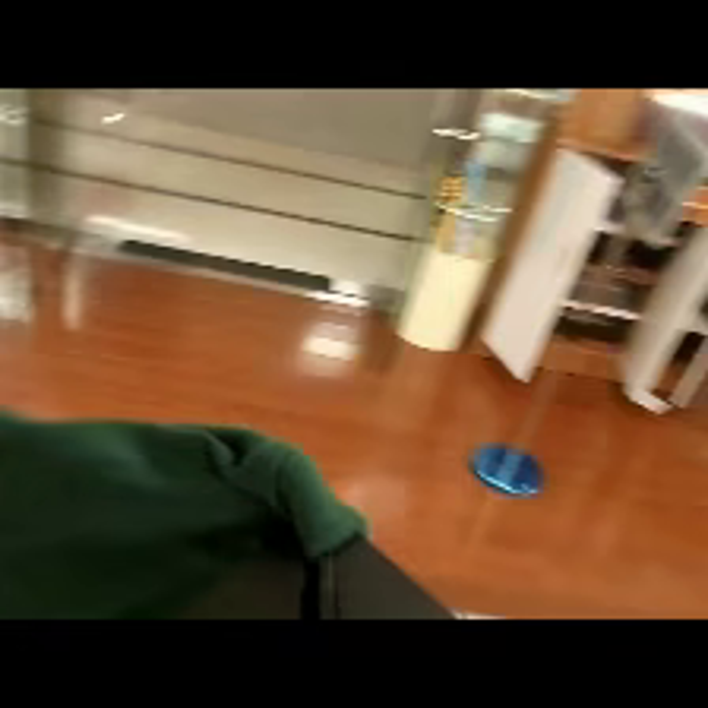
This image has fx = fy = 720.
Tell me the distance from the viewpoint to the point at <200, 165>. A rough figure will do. That's 1.4 m.
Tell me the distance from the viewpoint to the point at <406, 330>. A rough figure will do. That's 1.4 m.
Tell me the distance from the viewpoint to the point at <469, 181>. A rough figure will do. That's 1.3 m.
